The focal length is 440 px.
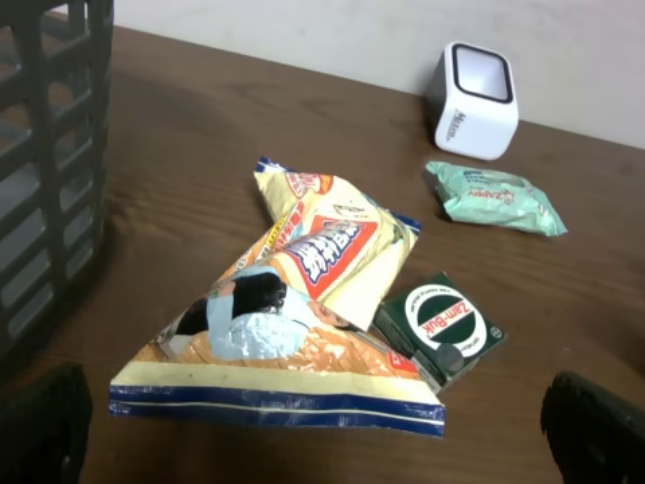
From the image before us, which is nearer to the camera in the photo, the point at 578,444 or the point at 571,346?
the point at 578,444

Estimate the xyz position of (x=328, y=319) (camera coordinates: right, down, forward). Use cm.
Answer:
(0.3, 3.4, 19.4)

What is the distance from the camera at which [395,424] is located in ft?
0.60

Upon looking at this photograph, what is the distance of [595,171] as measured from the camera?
1.821ft

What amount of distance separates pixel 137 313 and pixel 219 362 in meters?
0.11

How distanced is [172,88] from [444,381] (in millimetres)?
388

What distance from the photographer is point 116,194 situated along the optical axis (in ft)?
1.07

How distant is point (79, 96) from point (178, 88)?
12.28 inches

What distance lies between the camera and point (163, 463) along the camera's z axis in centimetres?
20.6

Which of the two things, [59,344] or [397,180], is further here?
[397,180]

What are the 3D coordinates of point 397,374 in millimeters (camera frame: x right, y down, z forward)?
(32, 57, 188)

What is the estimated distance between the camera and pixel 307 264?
0.698 feet

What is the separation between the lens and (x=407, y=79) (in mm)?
577

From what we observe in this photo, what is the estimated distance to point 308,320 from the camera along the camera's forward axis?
7.37 inches

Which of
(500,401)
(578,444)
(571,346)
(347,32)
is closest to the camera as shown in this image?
(578,444)

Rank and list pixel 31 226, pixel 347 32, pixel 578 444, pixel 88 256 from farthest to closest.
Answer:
1. pixel 347 32
2. pixel 88 256
3. pixel 31 226
4. pixel 578 444

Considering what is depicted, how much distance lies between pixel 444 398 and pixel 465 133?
0.31m

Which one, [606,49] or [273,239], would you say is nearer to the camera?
[273,239]

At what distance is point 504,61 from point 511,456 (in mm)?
430

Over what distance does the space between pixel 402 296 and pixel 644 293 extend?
0.27 meters

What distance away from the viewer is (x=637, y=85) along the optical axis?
580 mm

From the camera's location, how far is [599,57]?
555 mm

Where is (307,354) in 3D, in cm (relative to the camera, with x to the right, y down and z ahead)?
(-0.6, 4.7, 18.1)
